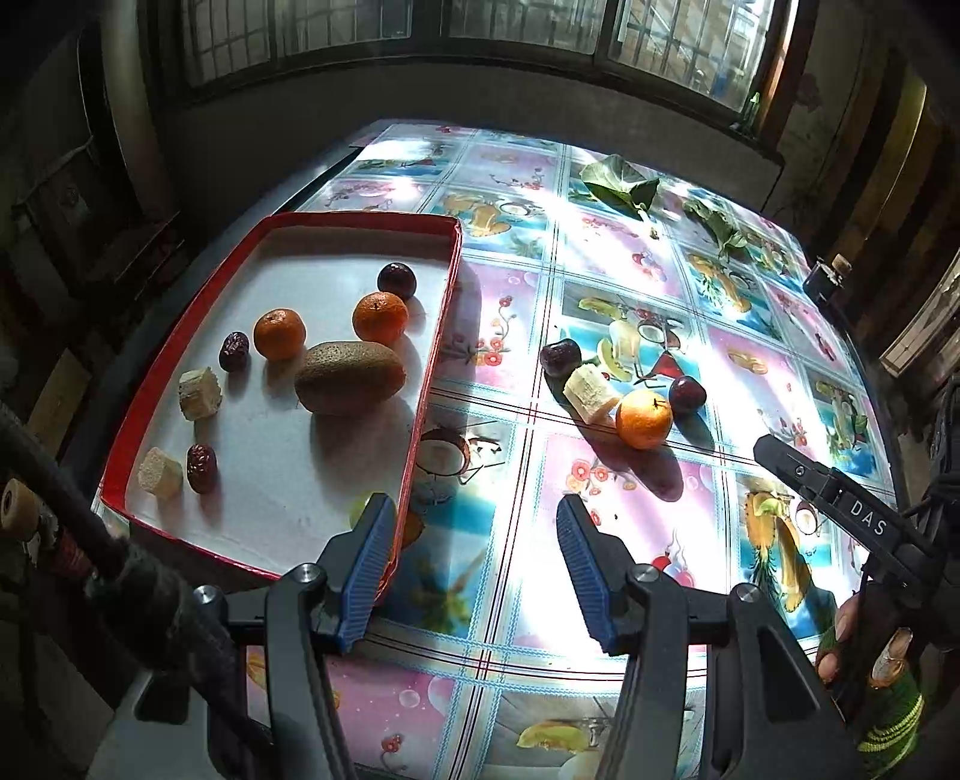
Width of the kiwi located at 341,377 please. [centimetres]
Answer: 3.9
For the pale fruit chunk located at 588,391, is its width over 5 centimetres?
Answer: No.
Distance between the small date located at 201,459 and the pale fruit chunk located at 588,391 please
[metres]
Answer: 0.227
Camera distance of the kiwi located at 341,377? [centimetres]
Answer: 17.9
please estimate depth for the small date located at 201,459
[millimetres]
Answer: 166
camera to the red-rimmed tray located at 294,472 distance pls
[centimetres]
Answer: 18.7
